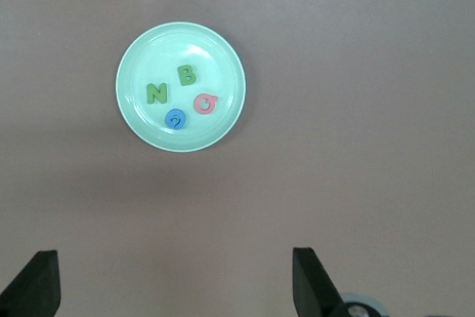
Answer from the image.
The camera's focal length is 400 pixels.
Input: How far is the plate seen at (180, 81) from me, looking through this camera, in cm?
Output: Around 62.5 centimetres
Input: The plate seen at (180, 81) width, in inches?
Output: Around 7.8 inches
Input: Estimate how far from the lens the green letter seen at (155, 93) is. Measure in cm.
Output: Around 62.7 centimetres
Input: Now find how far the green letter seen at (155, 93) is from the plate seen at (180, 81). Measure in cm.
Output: Around 4.5 centimetres
